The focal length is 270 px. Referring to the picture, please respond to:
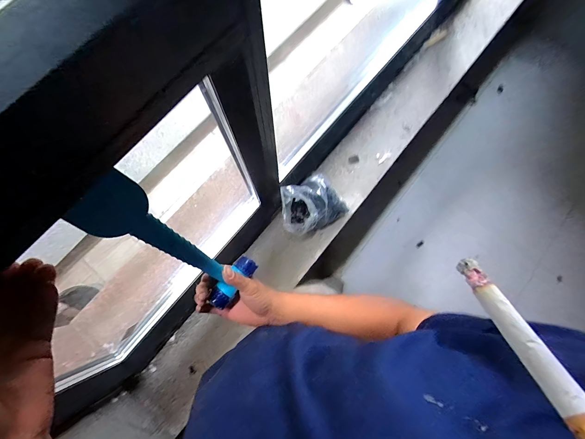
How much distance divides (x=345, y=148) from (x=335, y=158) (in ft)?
0.162

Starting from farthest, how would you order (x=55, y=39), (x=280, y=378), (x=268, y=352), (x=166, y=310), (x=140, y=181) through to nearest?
(x=140, y=181), (x=166, y=310), (x=268, y=352), (x=280, y=378), (x=55, y=39)

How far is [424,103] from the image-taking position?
0.931m

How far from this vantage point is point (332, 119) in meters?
0.897

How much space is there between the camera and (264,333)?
1.411ft

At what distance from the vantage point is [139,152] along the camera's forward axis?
4.785ft

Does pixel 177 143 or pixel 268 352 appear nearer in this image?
pixel 268 352

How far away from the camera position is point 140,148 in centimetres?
145.6

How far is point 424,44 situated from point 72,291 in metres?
1.689

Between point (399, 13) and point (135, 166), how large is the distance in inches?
57.41

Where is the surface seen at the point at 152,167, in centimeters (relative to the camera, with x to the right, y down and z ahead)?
(-79.8, -29.6, 152.4)

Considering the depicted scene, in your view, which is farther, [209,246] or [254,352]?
[209,246]

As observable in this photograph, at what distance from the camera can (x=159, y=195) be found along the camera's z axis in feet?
5.204

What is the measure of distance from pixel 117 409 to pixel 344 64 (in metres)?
1.229

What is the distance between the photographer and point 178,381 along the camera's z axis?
29.80 inches

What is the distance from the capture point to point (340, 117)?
2.941 feet

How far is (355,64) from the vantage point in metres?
0.934

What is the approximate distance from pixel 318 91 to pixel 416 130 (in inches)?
14.34

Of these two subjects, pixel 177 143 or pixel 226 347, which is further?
pixel 177 143

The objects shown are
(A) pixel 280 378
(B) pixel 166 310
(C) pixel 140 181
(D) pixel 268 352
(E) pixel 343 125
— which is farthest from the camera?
(C) pixel 140 181

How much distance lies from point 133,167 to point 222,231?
1.011m

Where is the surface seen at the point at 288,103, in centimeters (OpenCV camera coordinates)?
(-1.4, -41.6, 95.9)

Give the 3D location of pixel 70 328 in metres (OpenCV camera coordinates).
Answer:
(-0.620, 0.303, 0.749)
